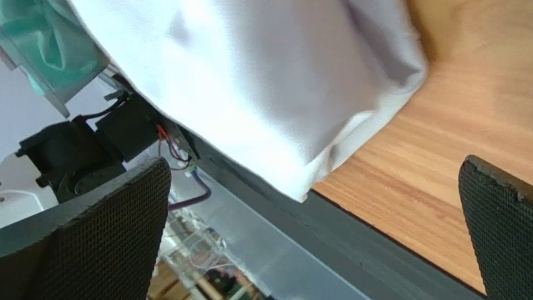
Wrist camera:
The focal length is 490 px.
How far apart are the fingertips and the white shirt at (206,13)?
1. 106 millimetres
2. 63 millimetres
2
